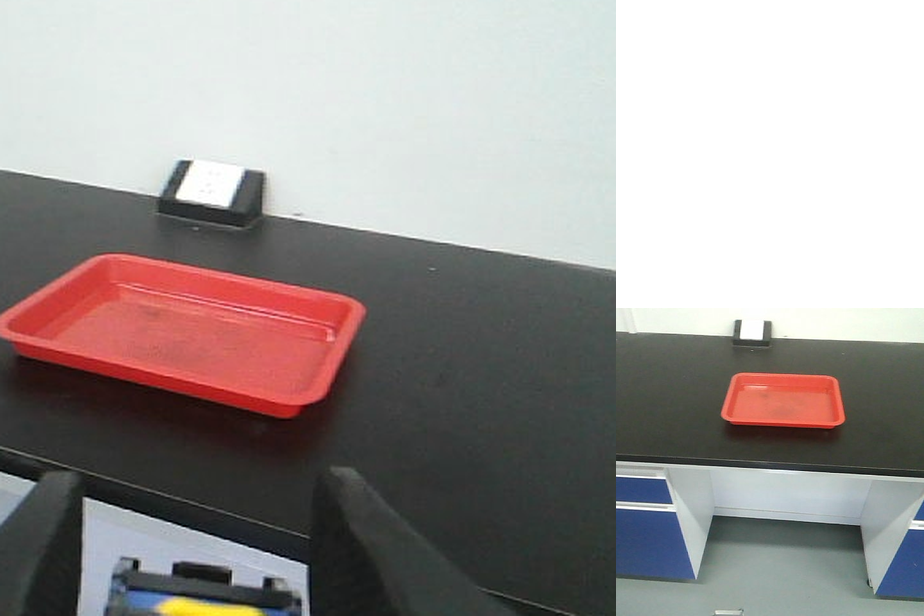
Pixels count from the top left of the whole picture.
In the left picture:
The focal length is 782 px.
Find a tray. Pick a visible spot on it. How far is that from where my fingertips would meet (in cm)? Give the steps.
Where the fingertips would meet: pixel (195, 529), depth ≈ 12.0 cm
Tray: pixel (185, 330), depth ≈ 84.6 cm
Ahead = object depth − fingertip depth = 84.6 − 12.0 = 72.6 cm
Right of the fingertips ≈ -1.1 cm
Down from the fingertips ≈ -3.3 cm
Total distance = √(ahead² + right² + down²) = √(72.6² + (-1.1)² + (-3.3)²) = 72.7 cm
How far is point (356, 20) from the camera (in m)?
1.11
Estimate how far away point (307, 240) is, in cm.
115.3
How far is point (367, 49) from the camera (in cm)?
111.7
